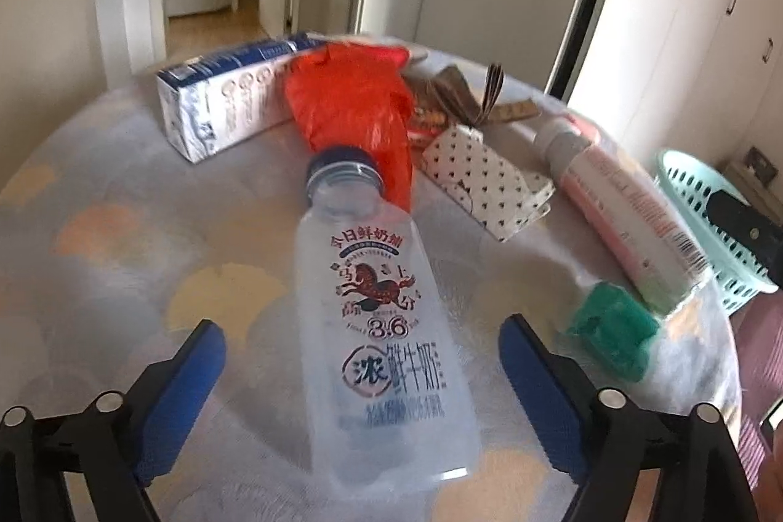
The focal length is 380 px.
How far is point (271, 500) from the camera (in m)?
0.11
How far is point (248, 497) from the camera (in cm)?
10.5
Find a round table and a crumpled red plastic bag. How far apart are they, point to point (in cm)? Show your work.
Round table: at (76, 282), depth ≈ 15.2 cm
Crumpled red plastic bag: at (359, 109), depth ≈ 20.1 cm
Offset across the image ≈ 17.2 cm
Depth offset = 20.1 - 15.2 = 4.9 cm
Straight-line distance = sqrt(offset across the image^2 + depth offset^2) = sqrt(17.2^2 + 4.9^2) = 17.9 cm
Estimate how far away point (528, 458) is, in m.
0.13
